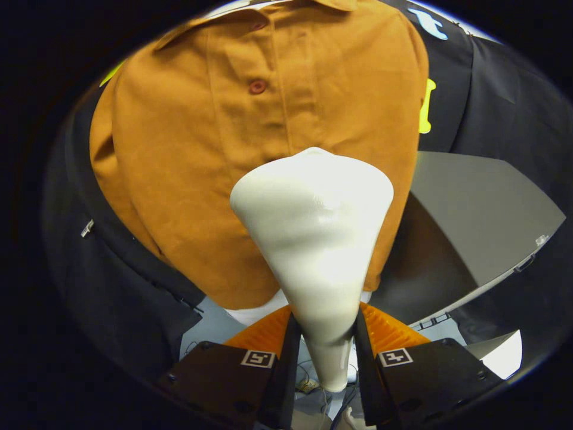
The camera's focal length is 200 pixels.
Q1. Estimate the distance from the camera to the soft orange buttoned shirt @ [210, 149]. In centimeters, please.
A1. 17.0cm

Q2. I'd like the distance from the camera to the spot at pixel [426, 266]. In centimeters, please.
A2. 19.8cm

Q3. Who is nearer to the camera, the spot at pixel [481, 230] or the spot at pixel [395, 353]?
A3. the spot at pixel [395, 353]

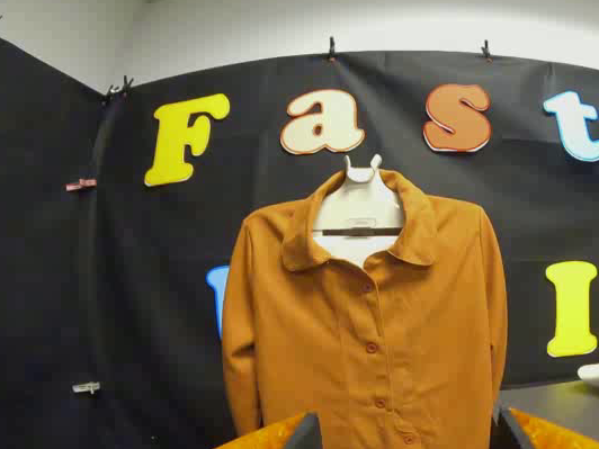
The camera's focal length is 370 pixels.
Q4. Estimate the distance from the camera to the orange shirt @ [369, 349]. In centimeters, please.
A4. 47.9cm

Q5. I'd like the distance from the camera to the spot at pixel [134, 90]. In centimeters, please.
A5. 117.8cm

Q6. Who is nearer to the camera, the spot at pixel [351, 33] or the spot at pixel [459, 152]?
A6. the spot at pixel [459, 152]

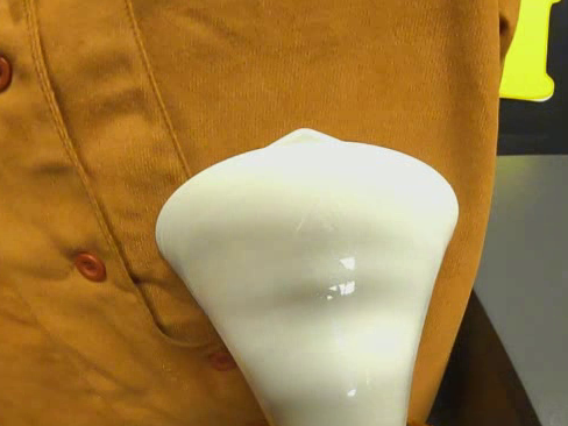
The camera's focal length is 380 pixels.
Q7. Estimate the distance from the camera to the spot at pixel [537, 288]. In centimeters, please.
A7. 16.4cm

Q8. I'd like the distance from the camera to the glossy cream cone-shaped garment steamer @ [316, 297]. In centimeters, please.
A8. 11.0cm

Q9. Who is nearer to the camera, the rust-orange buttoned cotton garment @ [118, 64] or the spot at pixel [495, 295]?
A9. the rust-orange buttoned cotton garment @ [118, 64]

